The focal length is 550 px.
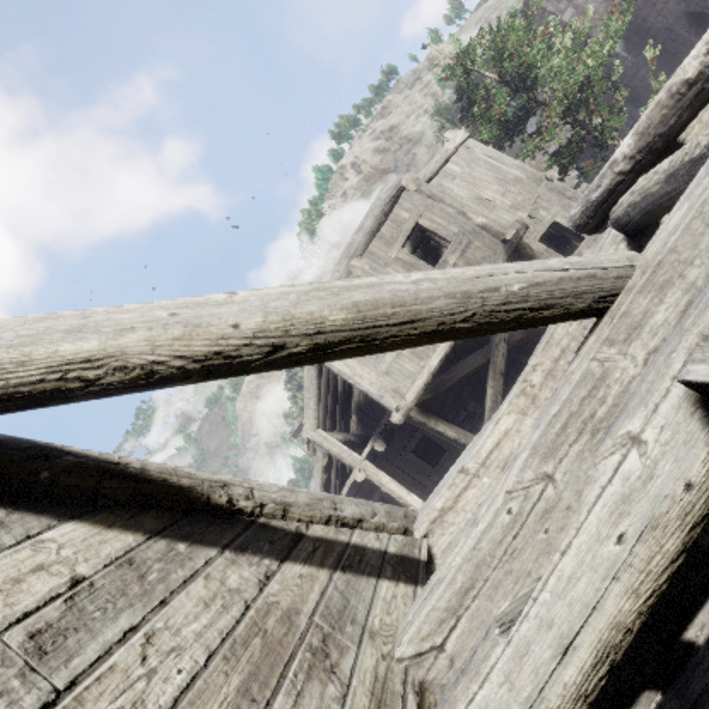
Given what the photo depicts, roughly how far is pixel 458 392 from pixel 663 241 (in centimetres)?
1117

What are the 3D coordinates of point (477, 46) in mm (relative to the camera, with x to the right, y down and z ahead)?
(3883, -9589, 16672)

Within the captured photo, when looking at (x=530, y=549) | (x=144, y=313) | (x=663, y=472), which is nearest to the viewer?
(x=663, y=472)

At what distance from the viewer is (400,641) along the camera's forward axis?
362 cm

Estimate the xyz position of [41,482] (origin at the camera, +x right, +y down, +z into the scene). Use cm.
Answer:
(-169, 70, 318)

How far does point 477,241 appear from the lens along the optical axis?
12.1 m

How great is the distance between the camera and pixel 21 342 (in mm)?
2602

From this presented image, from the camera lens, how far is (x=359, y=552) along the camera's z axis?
187 inches

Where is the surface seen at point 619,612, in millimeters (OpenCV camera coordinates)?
(942, 911, 1861)

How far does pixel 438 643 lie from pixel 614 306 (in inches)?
98.0

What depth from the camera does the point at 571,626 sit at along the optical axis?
6.14 feet

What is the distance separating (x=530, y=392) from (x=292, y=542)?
3079 millimetres

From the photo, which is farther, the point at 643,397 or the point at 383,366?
the point at 383,366

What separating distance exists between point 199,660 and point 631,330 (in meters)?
3.02

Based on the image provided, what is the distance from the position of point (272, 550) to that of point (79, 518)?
1.33 m

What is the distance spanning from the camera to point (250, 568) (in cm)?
363

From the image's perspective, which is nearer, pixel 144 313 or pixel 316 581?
pixel 144 313

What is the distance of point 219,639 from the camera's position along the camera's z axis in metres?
2.87

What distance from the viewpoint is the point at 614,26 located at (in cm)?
1532

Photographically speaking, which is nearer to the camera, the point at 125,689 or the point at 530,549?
the point at 125,689

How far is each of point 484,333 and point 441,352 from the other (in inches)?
350

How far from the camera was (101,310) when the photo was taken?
278 centimetres

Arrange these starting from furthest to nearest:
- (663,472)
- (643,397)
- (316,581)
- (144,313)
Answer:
1. (316,581)
2. (144,313)
3. (643,397)
4. (663,472)
